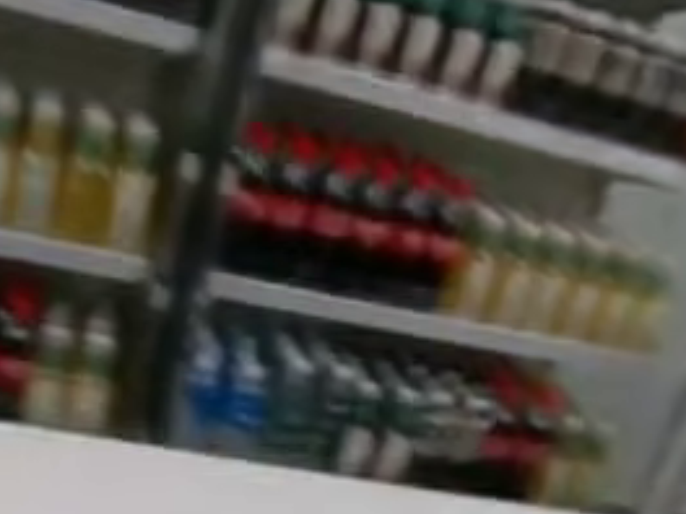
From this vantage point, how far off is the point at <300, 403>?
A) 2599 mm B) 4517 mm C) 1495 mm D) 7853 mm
C
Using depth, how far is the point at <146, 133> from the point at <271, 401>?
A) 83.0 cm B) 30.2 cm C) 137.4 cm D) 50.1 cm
D
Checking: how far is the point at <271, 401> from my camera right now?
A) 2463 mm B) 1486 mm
B
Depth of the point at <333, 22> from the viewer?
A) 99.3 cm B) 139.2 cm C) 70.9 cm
B
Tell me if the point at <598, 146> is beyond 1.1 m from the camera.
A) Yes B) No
A
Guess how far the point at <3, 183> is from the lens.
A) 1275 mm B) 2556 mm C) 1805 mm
A
